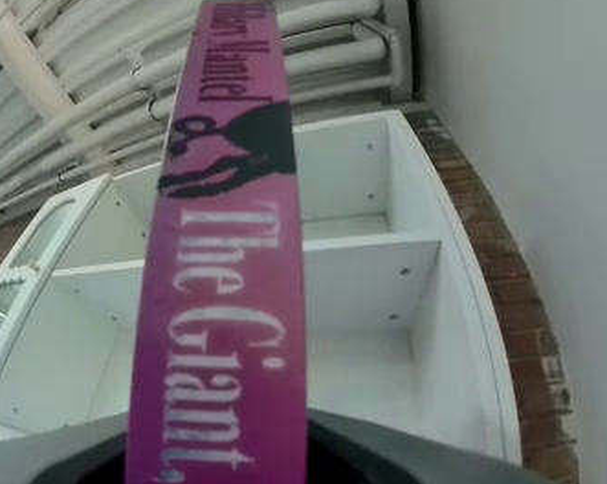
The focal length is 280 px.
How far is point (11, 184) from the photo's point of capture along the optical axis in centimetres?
135.1

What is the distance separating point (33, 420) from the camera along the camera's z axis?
30.5cm

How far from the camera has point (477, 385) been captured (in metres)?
0.233

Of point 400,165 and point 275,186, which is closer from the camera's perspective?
point 275,186

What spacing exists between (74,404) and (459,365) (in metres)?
0.700

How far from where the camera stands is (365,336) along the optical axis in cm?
51.0

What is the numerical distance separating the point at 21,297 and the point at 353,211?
0.792 m

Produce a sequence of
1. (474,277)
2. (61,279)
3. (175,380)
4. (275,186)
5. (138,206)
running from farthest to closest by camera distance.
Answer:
(138,206) → (61,279) → (474,277) → (275,186) → (175,380)

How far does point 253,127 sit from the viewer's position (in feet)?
0.293

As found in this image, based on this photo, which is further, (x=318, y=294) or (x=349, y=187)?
(x=349, y=187)

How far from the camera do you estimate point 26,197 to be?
146.5 centimetres

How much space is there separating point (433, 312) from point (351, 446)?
342 millimetres

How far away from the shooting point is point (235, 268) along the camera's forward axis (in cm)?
6.8

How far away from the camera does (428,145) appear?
106.1cm

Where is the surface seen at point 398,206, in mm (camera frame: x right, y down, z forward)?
(189, -71, 558)

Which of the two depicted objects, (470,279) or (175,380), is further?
(470,279)

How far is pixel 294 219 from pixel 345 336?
0.481 metres

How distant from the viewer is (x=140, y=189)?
0.665 meters

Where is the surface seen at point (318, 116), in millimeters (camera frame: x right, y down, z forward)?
(87, -608, 1321)

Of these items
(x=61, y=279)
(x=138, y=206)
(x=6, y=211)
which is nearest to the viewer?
(x=61, y=279)

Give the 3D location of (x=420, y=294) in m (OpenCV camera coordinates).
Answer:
(0.179, 0.076, 0.417)

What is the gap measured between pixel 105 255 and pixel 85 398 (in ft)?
1.187

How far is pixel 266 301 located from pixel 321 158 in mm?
581
